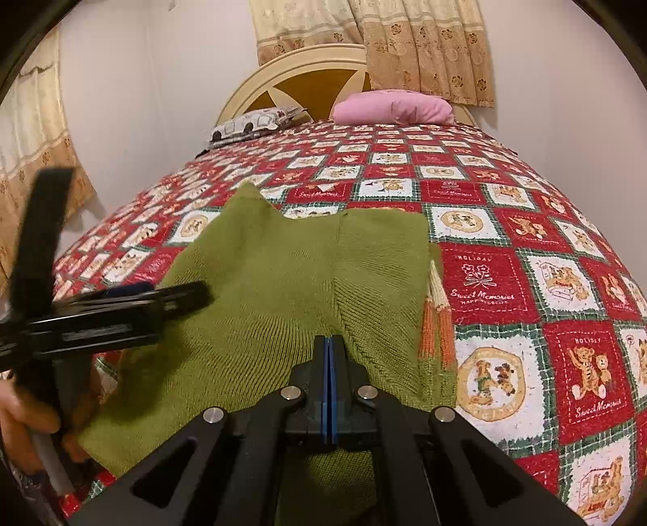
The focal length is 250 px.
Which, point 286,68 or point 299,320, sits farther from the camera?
point 286,68

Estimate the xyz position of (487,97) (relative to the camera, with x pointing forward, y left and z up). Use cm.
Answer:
(92.8, -95.7, 105.4)

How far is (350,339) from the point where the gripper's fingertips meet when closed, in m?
0.017

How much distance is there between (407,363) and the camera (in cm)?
10.8

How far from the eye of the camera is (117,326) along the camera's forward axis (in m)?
0.087

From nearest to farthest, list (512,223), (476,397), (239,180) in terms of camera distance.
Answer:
(476,397) < (512,223) < (239,180)

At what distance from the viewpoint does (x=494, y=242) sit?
20.1 centimetres

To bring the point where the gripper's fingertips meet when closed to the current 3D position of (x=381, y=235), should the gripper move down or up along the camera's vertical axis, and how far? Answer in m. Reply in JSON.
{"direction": "up", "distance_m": 0.067}

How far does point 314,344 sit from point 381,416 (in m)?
0.052

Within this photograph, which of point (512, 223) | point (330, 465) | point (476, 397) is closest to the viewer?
point (330, 465)

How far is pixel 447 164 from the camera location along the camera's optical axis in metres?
0.394

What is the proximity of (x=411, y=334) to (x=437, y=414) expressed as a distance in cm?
5.9

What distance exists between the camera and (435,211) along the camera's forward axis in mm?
259

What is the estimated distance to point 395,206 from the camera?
0.915 feet

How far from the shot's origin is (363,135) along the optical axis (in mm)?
699

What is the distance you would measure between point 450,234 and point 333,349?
0.184m

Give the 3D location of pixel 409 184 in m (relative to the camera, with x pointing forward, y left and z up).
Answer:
(0.327, -0.122, 0.133)

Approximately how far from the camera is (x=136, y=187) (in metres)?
1.358

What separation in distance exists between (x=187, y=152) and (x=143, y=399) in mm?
2124

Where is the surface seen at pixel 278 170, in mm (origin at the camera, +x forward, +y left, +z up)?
(476, 95, 222)

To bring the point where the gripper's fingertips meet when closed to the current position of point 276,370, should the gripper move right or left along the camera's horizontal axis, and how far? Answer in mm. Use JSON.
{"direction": "left", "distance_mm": 24}

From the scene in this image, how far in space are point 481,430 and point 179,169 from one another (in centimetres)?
133.6

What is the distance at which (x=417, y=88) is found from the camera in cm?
102.4

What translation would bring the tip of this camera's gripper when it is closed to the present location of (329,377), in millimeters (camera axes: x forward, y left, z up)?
(-40, -1, -1)

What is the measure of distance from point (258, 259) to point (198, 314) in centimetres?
6.2

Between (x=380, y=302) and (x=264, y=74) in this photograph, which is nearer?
(x=380, y=302)

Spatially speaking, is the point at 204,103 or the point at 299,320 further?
the point at 204,103
